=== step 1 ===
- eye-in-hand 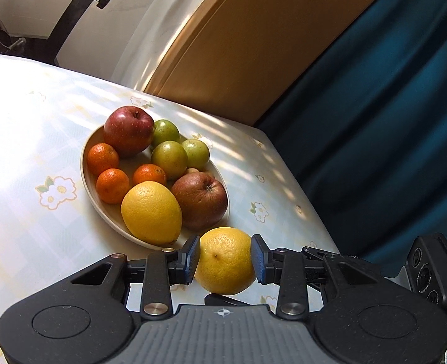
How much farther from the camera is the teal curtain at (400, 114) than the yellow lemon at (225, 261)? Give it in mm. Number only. 291
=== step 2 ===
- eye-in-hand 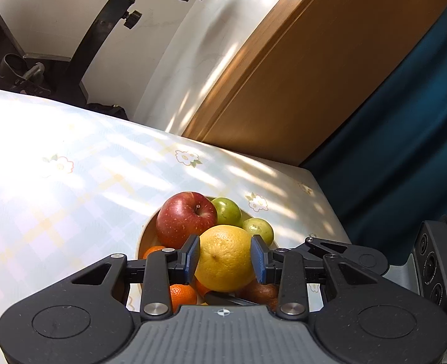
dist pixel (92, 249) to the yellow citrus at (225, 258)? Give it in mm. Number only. 136
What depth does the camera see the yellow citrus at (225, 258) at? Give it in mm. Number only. 157
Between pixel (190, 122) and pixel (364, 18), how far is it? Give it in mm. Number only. 428
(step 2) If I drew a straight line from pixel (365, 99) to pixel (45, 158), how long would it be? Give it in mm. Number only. 664
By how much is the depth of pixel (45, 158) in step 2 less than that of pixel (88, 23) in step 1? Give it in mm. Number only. 453
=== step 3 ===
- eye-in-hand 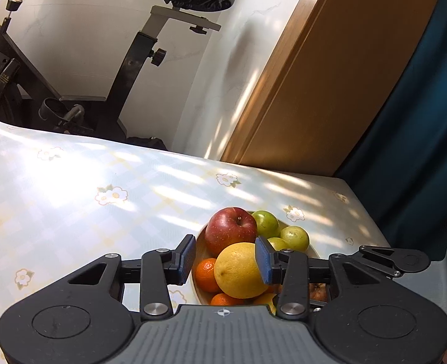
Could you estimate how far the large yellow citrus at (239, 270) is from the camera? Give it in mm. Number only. 204
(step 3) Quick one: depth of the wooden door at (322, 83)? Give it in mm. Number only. 403
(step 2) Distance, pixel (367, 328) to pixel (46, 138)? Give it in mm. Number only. 338
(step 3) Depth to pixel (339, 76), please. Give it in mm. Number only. 395
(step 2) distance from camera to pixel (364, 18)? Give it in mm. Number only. 289
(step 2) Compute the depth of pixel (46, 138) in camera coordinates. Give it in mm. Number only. 229
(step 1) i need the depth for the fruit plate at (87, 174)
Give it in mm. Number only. 208
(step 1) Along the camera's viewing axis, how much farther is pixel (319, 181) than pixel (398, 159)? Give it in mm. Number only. 141
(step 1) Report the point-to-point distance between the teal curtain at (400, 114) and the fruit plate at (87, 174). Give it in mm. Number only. 651
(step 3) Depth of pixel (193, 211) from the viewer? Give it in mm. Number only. 334
